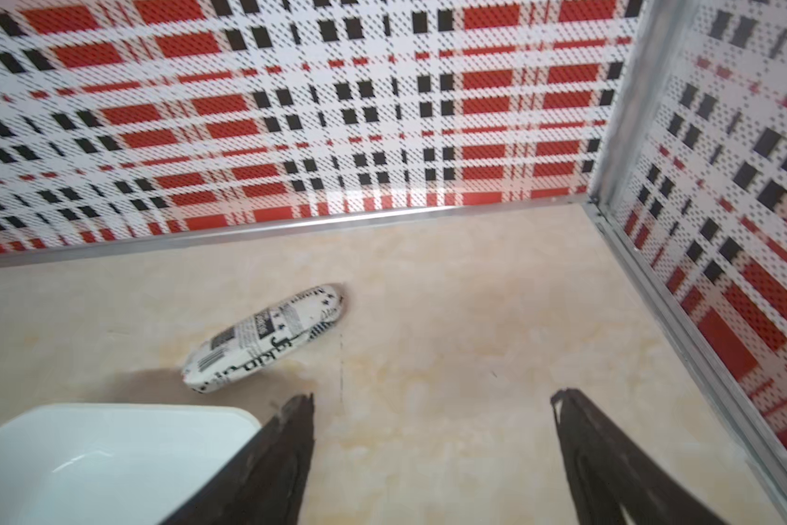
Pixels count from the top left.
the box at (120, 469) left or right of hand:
left
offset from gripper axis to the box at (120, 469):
0.284 metres to the left and 0.213 metres down
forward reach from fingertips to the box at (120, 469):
0.103 metres
